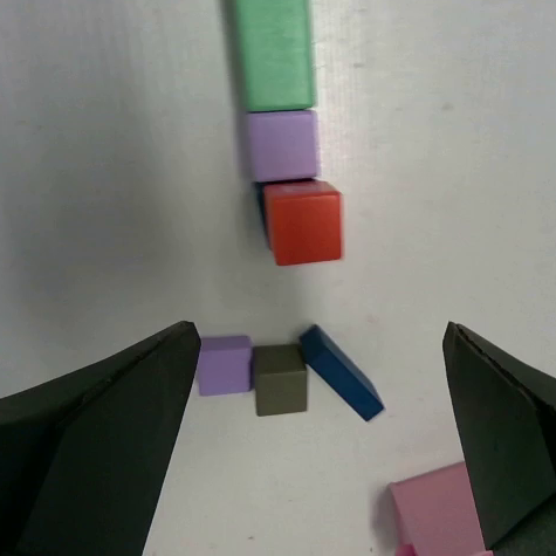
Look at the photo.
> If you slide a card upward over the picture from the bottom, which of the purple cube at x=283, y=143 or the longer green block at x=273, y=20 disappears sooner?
The purple cube.
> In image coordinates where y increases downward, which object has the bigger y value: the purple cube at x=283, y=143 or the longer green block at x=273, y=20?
The purple cube.
